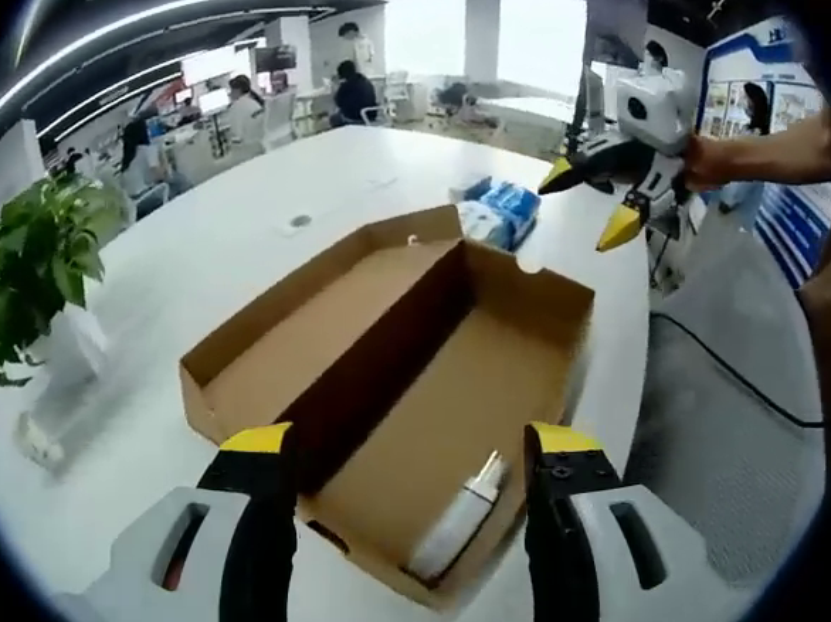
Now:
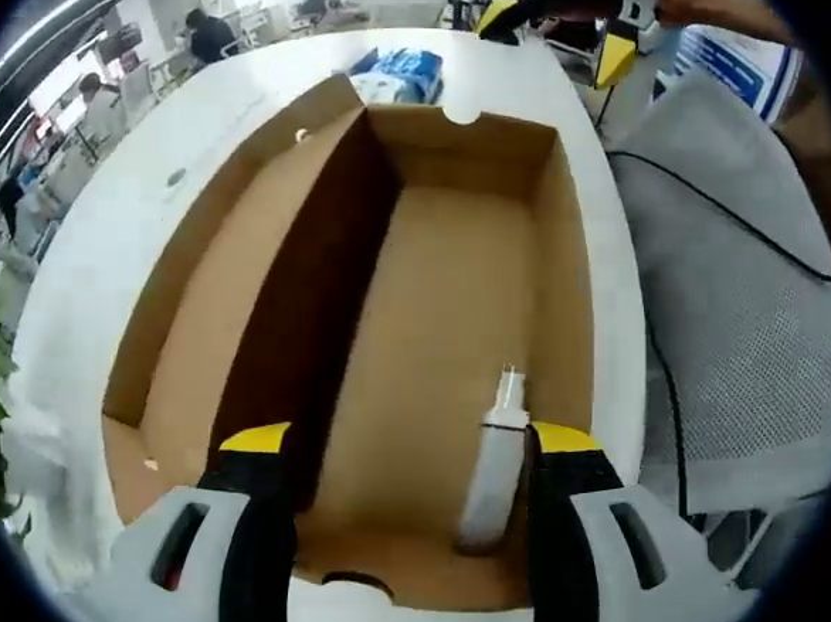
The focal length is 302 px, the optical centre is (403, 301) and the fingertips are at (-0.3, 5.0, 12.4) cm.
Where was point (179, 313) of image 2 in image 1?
[266, 337]
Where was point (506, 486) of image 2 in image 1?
[462, 532]
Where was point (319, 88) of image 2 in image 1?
[434, 211]
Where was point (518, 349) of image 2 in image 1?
[512, 446]
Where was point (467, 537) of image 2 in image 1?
[416, 559]
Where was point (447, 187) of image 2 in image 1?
[505, 318]
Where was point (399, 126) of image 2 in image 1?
[482, 261]
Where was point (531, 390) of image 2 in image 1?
[507, 477]
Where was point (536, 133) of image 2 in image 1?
[578, 293]
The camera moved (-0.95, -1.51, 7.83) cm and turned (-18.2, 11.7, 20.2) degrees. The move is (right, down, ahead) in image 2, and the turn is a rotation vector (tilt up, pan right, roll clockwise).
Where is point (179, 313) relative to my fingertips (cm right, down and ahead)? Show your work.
Same point in image 1: (266, 337)
Lens distortion: too large to triangulate
Depth by eye ≈ 20.5 cm
Right of the camera ≈ -19.0 cm
Down from the camera ≈ 1.1 cm
Offset = (right, down, depth) − fingertips = (-19.0, 1.1, 20.5) − (-0.3, 5.0, 12.4) = (-18.7, -3.9, 8.1) cm
Is that point where the fingertips would close? no
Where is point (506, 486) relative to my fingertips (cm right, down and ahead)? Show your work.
Same point in image 1: (462, 532)
Lens distortion: too large to triangulate
Depth by eye ≈ 14.1 cm
Right of the camera ≈ 5.9 cm
Down from the camera ≈ 10.6 cm
Offset = (right, down, depth) − fingertips = (5.9, 10.6, 14.1) − (-0.3, 5.0, 12.4) = (6.2, 5.6, 1.7) cm
Is that point where the fingertips would close? no
